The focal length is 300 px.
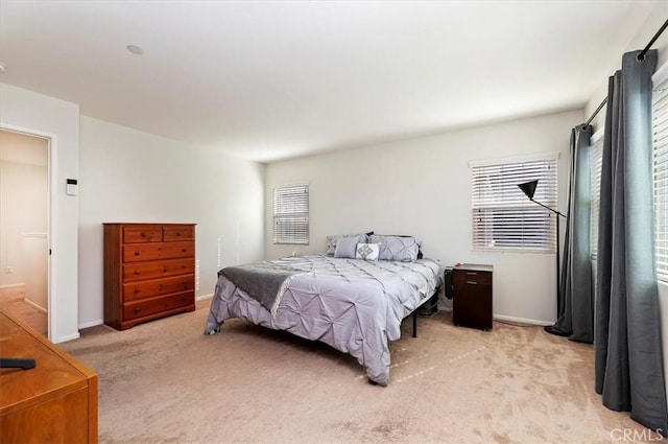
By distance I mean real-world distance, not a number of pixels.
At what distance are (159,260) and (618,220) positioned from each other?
4.49m

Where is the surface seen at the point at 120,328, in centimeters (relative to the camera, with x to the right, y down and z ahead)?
(-242, 121, 342)

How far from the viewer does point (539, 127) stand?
3.61 meters

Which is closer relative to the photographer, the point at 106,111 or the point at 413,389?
the point at 413,389

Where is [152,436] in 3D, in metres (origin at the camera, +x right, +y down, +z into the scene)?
(-1.01, 1.20, 1.69)

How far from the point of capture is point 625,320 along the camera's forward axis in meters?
1.88

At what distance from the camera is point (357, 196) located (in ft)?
16.2

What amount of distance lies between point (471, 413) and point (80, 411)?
200 centimetres

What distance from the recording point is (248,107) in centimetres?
328

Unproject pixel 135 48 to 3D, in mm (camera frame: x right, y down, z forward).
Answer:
(-1456, -1269, 2209)

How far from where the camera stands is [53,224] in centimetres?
310

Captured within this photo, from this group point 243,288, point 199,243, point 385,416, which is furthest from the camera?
point 199,243

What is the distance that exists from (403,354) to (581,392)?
1.28m

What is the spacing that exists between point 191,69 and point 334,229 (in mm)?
3237

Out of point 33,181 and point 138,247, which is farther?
point 33,181

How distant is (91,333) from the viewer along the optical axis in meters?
3.35

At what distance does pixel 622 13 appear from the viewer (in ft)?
6.16

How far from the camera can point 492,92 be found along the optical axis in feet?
9.70

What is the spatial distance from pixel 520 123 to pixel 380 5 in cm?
278

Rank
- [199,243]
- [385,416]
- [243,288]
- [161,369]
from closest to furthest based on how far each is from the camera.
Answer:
[385,416]
[161,369]
[243,288]
[199,243]

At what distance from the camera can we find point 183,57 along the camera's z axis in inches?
91.9

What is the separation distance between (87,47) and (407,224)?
387 centimetres
